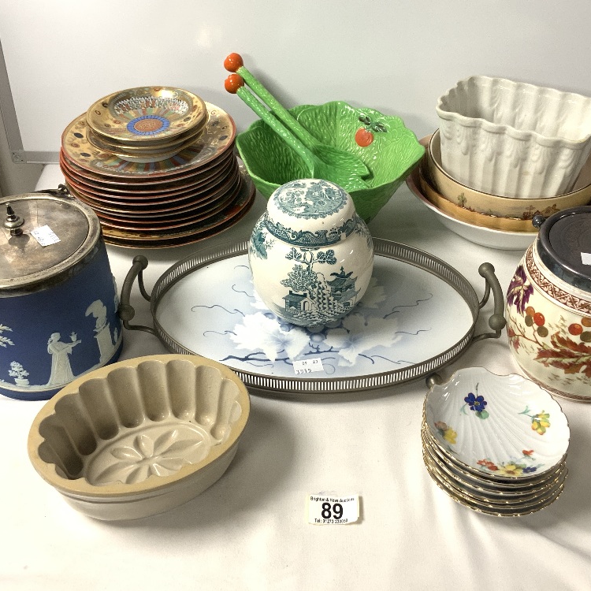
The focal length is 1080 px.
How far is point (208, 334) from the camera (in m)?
1.06
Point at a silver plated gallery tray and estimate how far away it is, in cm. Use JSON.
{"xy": [343, 348], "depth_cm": 104.5}
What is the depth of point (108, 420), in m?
0.98
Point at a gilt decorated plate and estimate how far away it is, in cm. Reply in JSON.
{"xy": [158, 169], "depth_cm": 112.7}
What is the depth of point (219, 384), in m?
0.98
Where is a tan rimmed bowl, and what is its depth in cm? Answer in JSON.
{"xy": [140, 435], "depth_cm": 98.4}
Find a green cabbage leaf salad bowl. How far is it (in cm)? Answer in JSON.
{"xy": [342, 134], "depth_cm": 126.4}
